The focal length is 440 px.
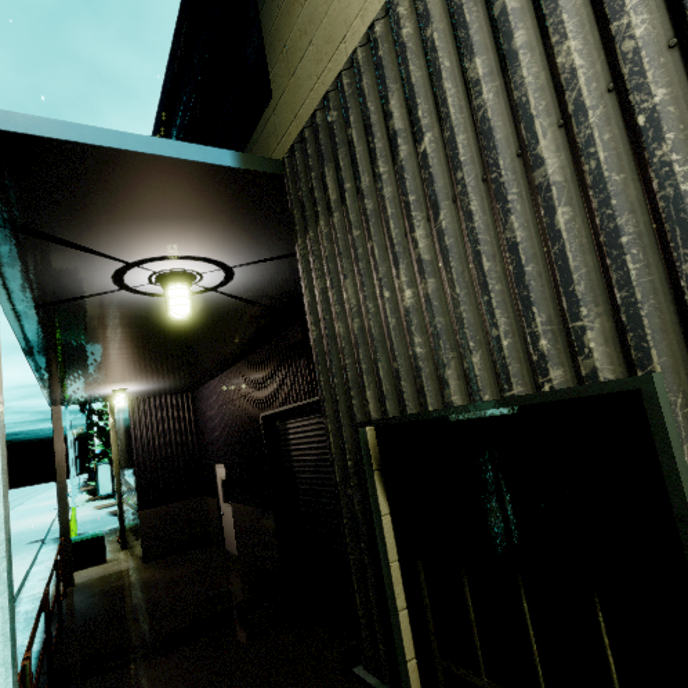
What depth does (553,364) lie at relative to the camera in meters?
1.52

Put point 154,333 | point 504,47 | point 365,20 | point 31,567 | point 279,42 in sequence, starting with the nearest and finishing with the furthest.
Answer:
1. point 504,47
2. point 365,20
3. point 279,42
4. point 154,333
5. point 31,567

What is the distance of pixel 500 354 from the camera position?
170 centimetres

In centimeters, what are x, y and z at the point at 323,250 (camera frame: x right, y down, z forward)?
(-13, -59, 282)

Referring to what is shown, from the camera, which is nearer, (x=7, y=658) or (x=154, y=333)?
(x=7, y=658)

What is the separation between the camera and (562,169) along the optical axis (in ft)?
4.78

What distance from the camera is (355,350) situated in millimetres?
2564

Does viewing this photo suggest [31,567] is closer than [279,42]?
No

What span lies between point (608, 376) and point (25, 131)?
306cm

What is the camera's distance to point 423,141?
2.01 m

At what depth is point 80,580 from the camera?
12.1 metres

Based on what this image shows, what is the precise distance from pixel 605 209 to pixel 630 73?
37 centimetres

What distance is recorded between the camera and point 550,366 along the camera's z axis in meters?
1.52

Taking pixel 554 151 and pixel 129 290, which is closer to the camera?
pixel 554 151

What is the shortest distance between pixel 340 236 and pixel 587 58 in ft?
4.92

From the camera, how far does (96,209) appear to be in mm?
3286

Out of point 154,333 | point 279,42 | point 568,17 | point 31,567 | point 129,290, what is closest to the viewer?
point 568,17

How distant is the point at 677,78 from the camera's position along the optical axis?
118 cm

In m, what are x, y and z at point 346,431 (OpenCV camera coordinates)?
(0.01, 0.54, 2.70)

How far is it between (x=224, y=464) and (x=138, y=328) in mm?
6564

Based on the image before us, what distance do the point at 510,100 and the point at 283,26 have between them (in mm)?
2248

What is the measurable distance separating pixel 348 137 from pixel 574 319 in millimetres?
1680

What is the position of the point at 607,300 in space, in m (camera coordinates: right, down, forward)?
(0.81, -0.13, 1.36)
